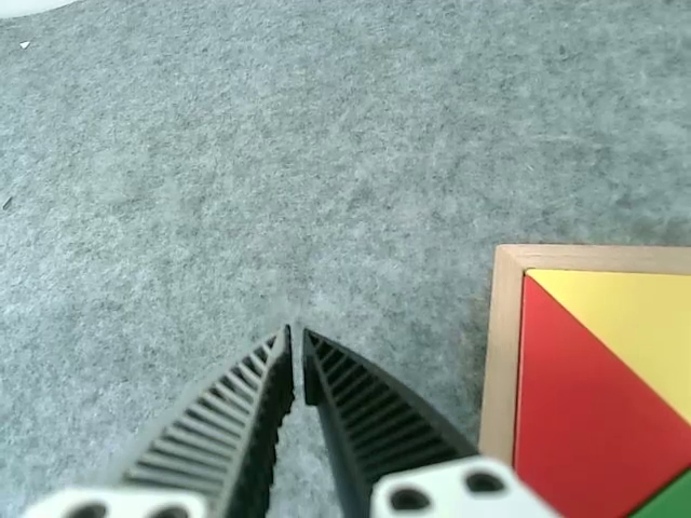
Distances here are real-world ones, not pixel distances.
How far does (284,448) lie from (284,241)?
0.252ft

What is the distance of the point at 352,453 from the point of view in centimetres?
8.5

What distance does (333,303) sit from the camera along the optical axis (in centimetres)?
17.4

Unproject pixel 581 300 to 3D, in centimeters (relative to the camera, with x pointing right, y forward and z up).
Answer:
(6.6, 13.8, -1.0)

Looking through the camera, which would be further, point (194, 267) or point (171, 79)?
point (171, 79)

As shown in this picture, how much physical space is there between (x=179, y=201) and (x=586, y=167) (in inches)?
6.53

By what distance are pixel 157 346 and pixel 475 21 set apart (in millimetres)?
189

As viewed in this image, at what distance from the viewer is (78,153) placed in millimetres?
259

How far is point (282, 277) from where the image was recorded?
0.185m

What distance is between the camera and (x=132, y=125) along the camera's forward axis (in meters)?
0.255

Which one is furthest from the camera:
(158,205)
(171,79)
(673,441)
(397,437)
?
(171,79)

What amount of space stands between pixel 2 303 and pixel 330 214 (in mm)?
164

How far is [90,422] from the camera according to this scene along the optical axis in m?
0.185

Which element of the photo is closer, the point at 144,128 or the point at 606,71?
the point at 606,71

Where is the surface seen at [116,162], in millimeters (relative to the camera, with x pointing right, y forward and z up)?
(-116, 246, 51)

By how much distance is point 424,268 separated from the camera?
169 mm

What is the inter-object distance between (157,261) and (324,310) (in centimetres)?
8.3

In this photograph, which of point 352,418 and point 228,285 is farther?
point 228,285

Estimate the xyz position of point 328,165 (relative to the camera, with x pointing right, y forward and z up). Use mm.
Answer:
(-7, 201, 40)

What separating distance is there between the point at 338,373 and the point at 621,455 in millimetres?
72

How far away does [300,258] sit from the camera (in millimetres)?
186

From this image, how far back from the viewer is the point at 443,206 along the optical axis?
17.7 cm

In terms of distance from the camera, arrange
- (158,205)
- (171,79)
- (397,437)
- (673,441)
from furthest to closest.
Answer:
(171,79)
(158,205)
(673,441)
(397,437)
